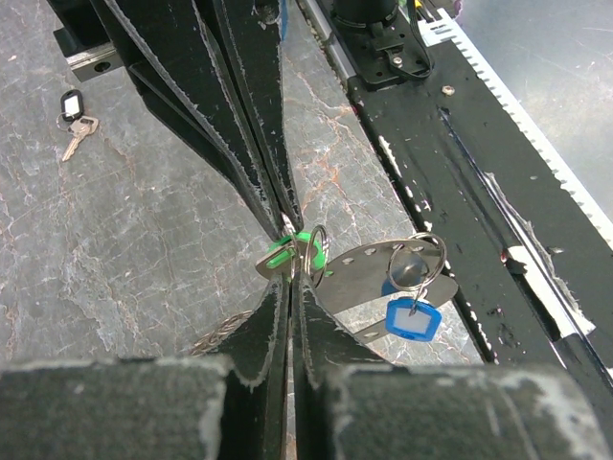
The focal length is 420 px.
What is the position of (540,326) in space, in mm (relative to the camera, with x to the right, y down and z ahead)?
(157, 65, 280)

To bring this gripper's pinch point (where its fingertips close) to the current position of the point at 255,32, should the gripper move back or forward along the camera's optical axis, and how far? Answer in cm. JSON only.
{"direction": "back", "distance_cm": 3.9}

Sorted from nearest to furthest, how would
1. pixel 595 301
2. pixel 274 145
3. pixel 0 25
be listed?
pixel 274 145, pixel 595 301, pixel 0 25

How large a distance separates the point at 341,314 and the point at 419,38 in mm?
283

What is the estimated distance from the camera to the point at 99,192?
36.3cm

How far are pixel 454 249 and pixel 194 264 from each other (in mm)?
198

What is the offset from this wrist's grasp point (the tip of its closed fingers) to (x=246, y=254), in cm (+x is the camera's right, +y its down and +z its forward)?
(-4.1, 0.0, 17.4)

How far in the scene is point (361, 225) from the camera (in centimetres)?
32.7

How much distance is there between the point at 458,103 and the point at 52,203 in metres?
0.372

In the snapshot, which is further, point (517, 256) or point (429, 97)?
point (429, 97)

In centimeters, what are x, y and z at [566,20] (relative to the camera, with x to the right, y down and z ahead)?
(25.5, -20.5, 40.9)

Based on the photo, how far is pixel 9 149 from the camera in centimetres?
39.7

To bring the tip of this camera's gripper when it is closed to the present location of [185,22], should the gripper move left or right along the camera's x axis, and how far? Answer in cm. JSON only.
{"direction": "left", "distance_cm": 2.4}

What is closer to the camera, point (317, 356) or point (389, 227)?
point (317, 356)

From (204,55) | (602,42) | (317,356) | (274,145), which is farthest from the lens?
(602,42)

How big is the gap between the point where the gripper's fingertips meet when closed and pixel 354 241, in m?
0.177

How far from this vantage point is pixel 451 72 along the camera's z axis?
1.279 ft

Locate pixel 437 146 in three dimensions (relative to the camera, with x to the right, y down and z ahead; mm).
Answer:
(111, -71, 354)

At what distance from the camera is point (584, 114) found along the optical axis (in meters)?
0.356

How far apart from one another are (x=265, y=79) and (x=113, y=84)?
0.376 metres

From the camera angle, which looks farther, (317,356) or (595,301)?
(595,301)

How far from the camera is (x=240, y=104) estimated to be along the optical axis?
4.76 inches

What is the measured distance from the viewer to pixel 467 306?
291 millimetres

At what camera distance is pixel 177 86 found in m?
0.109

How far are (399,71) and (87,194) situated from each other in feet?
0.998

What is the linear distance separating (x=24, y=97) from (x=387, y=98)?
377 millimetres

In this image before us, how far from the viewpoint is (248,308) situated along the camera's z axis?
0.995ft
